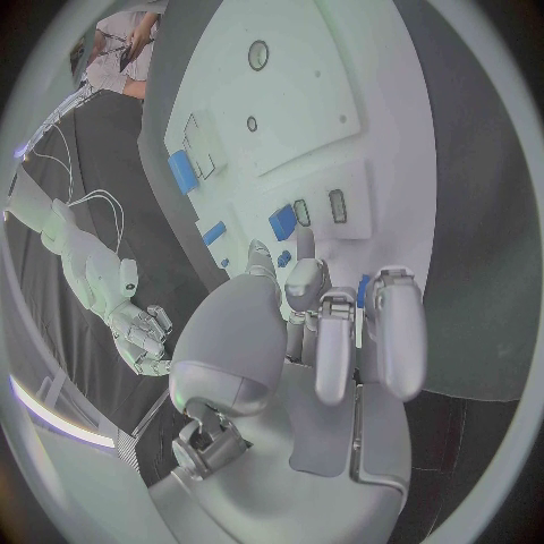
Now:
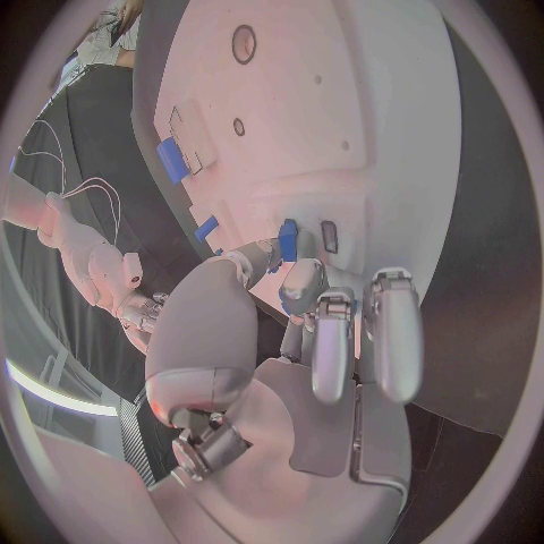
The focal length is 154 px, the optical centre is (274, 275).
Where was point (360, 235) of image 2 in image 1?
[365, 194]
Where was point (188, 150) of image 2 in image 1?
[201, 154]
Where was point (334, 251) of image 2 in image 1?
[343, 219]
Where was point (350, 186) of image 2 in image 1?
[350, 155]
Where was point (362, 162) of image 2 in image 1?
[357, 129]
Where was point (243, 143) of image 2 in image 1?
[255, 137]
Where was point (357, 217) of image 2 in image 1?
[359, 177]
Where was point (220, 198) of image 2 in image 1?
[228, 202]
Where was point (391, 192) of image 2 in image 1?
[384, 150]
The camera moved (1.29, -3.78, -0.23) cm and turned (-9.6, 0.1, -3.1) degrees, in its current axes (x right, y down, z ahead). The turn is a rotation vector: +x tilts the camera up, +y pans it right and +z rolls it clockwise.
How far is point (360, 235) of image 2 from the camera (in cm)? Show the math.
Match in image 1: (365, 194)
Lens distortion: too large to triangulate
Estimated depth ≈ 8.8 cm
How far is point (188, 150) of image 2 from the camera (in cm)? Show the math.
Match in image 1: (201, 154)
Lens distortion: too large to triangulate
Estimated depth ≈ 14.1 cm
